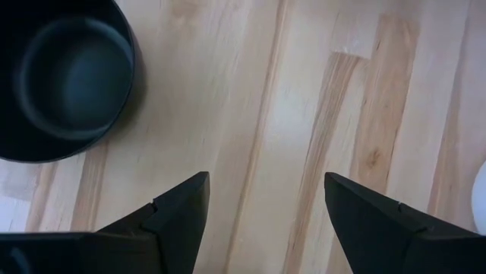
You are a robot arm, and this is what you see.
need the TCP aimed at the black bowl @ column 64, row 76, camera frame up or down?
Up
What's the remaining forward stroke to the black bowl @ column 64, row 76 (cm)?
17.7 cm
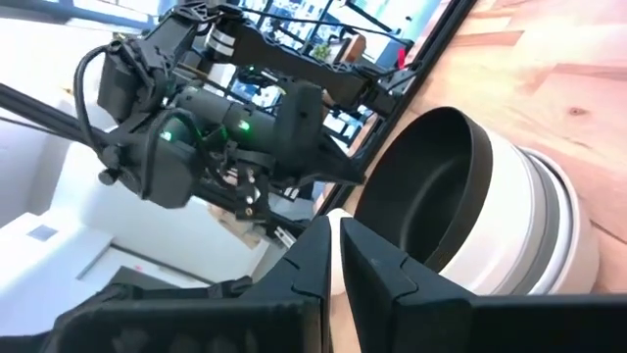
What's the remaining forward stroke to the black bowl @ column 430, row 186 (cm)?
18.7 cm
